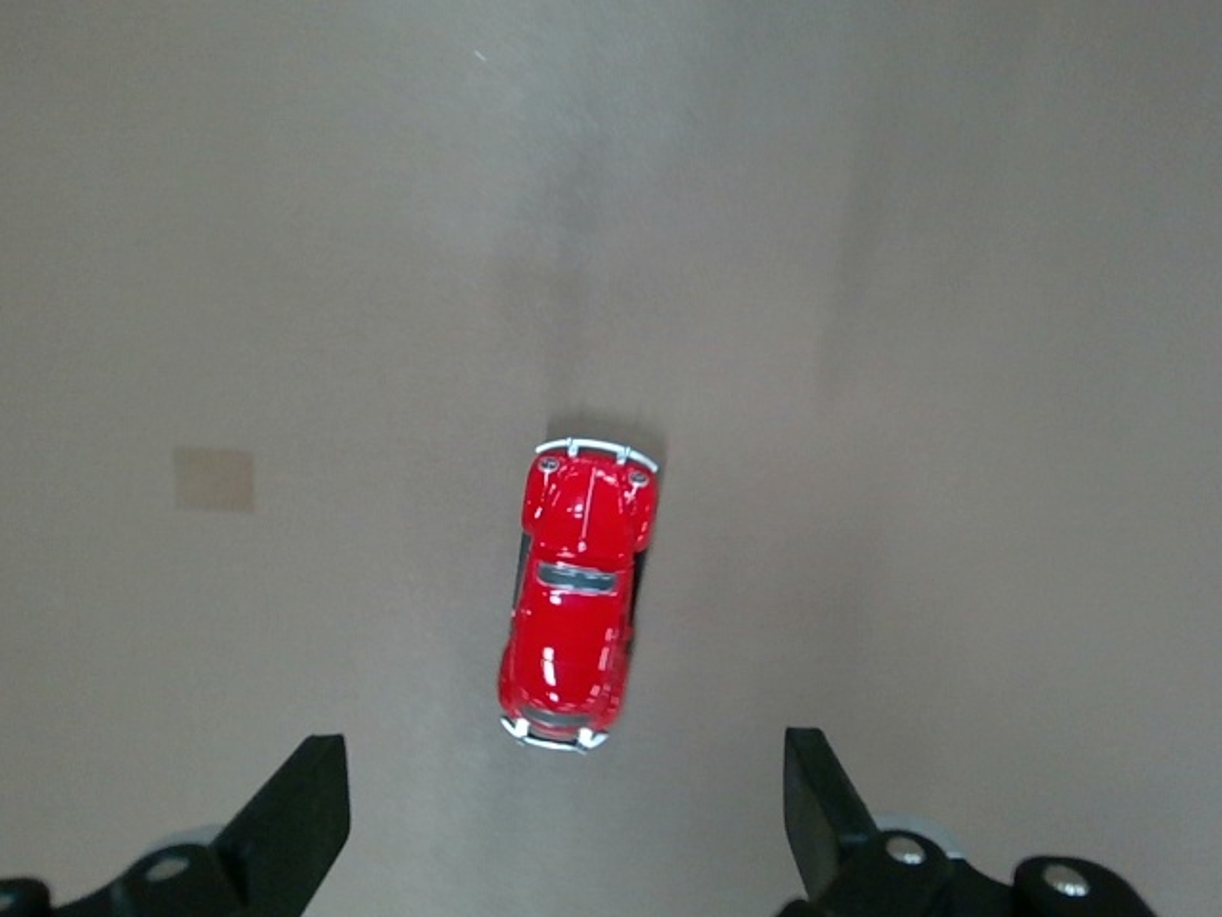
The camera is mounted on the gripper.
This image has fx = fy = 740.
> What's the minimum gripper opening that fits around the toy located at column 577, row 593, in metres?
0.041 m.
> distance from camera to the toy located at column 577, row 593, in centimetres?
24.5 cm.
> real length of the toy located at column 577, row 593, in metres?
0.117 m.
